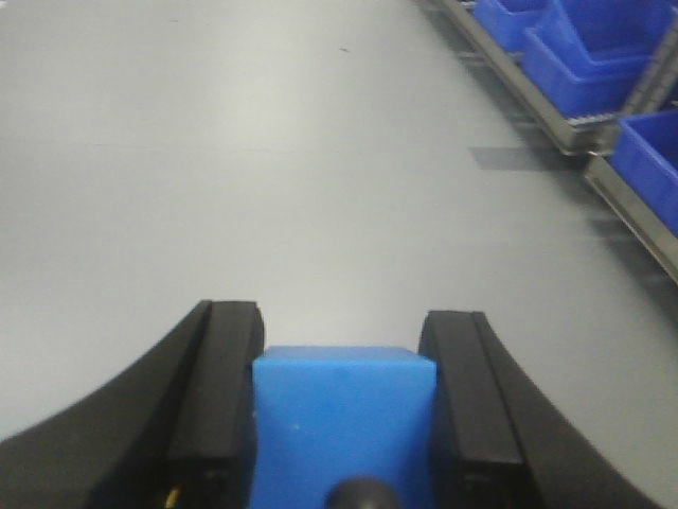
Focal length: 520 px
Prompt: How far does the surface at (158, 46) lie from the point of view of this shot?
Response: 7 ft

Prompt: How far away does the surface at (63, 25) sit from the point where this was shot?
Response: 7 ft

Prompt: Camera-to-surface at (461, 296) range?
Response: 5 ft

Prompt: What depth would a depth sensor at the camera report for the surface at (172, 48)?
Response: 7 ft

